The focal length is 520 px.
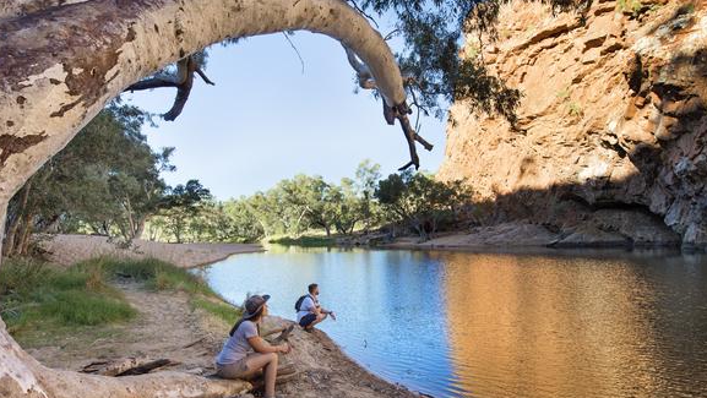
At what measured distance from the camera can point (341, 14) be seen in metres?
3.30

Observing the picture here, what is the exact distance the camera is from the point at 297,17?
3.01 metres

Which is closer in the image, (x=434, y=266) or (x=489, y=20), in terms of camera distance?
(x=489, y=20)

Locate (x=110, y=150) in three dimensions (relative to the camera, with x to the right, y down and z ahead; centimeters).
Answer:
(-488, -98, 1040)

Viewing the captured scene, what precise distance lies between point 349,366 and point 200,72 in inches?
196

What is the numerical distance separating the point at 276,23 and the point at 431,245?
136ft

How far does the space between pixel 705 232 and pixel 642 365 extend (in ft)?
85.8

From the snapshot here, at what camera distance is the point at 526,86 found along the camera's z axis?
1743 inches

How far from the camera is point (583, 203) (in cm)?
4014

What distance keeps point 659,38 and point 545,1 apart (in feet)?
97.5

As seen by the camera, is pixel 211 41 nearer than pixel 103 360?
Yes

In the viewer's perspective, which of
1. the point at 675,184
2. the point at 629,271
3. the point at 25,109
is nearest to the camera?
the point at 25,109

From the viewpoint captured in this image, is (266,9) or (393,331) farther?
(393,331)

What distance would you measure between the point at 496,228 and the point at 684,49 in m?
19.3

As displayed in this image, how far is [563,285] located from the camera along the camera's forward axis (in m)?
16.1

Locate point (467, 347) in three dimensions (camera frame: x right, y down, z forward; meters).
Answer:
(2.05, 2.67, 9.34)

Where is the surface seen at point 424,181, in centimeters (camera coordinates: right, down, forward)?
(661, -159, 4851)

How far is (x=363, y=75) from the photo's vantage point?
4.37 metres

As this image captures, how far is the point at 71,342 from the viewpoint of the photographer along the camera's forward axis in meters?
5.46

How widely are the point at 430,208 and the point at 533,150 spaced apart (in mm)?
10643

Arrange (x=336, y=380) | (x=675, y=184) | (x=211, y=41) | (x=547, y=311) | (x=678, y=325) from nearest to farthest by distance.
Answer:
(x=211, y=41)
(x=336, y=380)
(x=678, y=325)
(x=547, y=311)
(x=675, y=184)

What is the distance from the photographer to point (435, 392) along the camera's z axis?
713cm

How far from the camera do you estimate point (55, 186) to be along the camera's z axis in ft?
34.3
